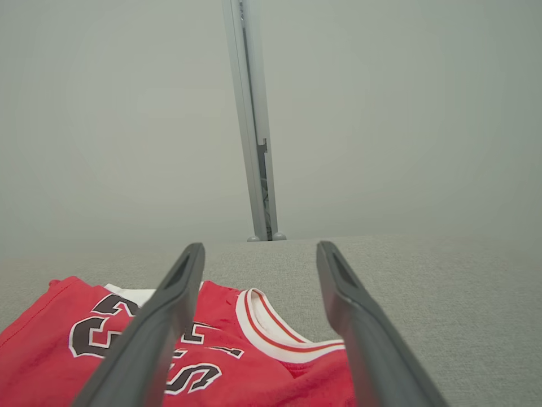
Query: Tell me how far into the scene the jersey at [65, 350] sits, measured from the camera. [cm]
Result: 22.0 centimetres.
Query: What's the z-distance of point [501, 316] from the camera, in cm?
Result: 27.0 centimetres.
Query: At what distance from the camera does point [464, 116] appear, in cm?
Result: 66.8 centimetres.
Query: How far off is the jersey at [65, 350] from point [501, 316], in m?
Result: 0.409 metres.
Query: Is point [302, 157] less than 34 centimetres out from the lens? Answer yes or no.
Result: No.
